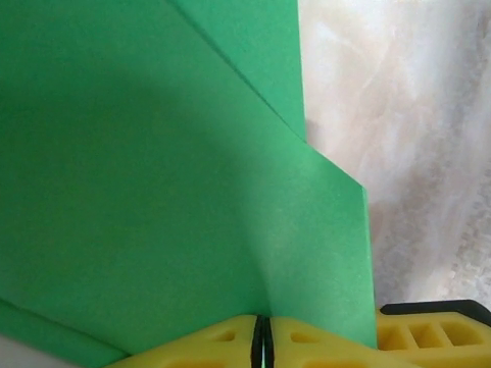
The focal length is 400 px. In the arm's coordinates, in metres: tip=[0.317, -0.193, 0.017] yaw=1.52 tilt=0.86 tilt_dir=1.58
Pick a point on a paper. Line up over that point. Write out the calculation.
Paper: pixel (124, 146)
Spot straight below the gripper: (250, 327)
Offset right in the picture ≈ -0.027 m
Offset up in the picture ≈ 0.052 m
Picture right, in the arm's axes = (cos(yaw), sin(yaw)) = (cos(1.52), sin(1.52)) = (0.051, 0.999)
Picture up, in the arm's axes = (-sin(yaw), cos(yaw)) = (-0.999, 0.051)
Move = offset right × picture right + offset up × picture up = -0.027 × (0.051, 0.999) + 0.052 × (-0.999, 0.051) = (-0.053, -0.024) m
Target = tip + move = (0.317, -0.193) + (-0.053, -0.024) = (0.264, -0.217) m
Length of the move = √((-0.053)² + (-0.024)²) = 0.058 m
Lined up before the move (within 0.02 m)? 0.058 ≥ 0.02, so no
